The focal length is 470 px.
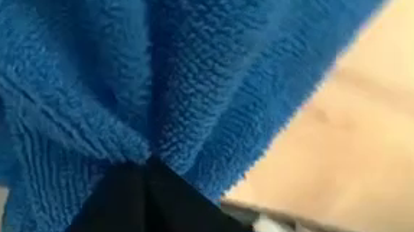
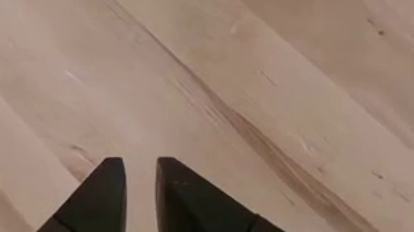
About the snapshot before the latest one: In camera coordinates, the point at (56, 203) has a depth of 106 mm.
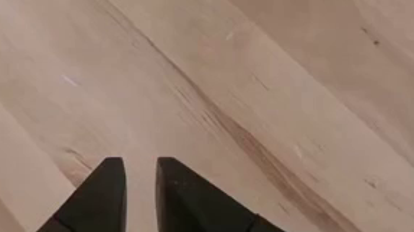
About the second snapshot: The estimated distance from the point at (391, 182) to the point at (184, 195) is 201 mm.
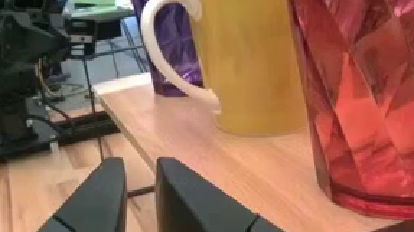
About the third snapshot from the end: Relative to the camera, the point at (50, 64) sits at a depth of 274 mm.
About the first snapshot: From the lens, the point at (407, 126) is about 194 mm away.
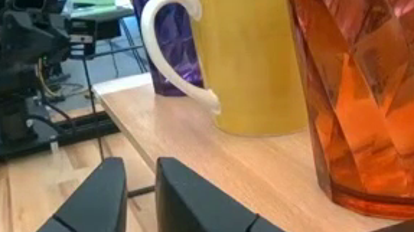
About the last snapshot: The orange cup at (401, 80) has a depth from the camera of 201 mm.
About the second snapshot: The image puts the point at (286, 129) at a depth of 266 mm.
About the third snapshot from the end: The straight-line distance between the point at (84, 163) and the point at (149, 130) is 44 mm.
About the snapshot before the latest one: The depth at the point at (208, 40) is 309 mm.
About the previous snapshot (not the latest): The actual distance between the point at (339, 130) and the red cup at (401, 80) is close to 36 mm.
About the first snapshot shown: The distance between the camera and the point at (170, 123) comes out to 105 mm.
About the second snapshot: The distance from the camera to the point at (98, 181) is 89 mm.
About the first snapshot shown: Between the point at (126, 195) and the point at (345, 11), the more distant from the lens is the point at (345, 11).
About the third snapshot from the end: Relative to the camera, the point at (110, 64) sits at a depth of 273 mm.
